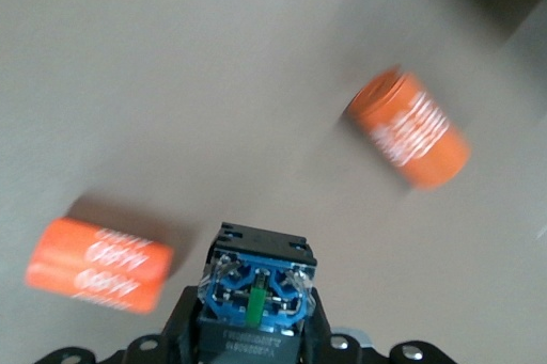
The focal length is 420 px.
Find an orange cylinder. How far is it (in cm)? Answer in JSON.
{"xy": [394, 108], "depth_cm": 26.8}
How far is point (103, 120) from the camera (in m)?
0.282
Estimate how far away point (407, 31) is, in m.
0.301
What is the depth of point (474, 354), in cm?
38.5
